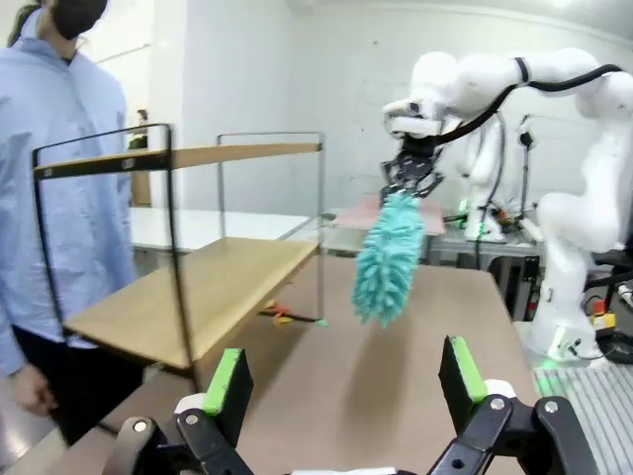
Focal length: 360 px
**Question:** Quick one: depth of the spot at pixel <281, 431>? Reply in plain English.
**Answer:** The spot at pixel <281, 431> lies at roughly 41 centimetres from the camera.

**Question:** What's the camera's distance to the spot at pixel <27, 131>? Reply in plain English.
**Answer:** The depth of the spot at pixel <27, 131> is 43 centimetres.

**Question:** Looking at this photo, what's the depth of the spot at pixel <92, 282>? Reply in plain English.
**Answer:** The camera sees the spot at pixel <92, 282> at a depth of 59 centimetres.

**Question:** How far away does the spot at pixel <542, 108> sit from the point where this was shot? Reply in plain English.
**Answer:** Looking through the camera, the spot at pixel <542, 108> is about 278 centimetres away.

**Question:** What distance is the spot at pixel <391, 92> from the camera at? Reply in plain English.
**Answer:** The image puts the spot at pixel <391, 92> at a depth of 309 centimetres.

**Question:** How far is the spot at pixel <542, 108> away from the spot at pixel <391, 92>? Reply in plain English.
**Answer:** A straight line from the spot at pixel <542, 108> to the spot at pixel <391, 92> would be 150 centimetres long.

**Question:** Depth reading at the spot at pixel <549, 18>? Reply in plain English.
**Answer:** The estimated depth of the spot at pixel <549, 18> from the camera is 242 centimetres.

